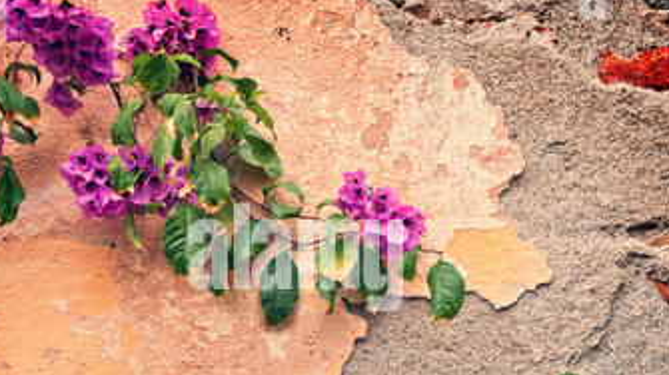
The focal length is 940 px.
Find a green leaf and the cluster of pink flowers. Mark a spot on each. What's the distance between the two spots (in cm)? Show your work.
Green leaf: at (278, 290), depth ≈ 93.6 cm
Cluster of pink flowers: at (60, 40), depth ≈ 90.7 cm
Gap across the image ≈ 31.8 cm
Depth gap = 93.6 - 90.7 = 2.9 cm
Straight-line distance = sqrt(gap across the image^2 + depth gap^2) = sqrt(31.8^2 + 2.9^2) = 31.9 cm
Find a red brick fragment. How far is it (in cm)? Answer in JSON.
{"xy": [654, 66], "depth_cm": 98.9}
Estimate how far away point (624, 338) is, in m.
0.949
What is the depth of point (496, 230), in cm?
97.0
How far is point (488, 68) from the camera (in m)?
0.998
